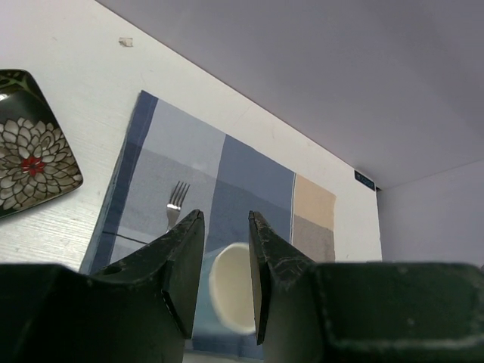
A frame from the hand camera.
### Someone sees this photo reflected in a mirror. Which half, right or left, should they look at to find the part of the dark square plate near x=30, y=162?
Right.

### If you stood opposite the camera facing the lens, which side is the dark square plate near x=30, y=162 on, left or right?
Right.

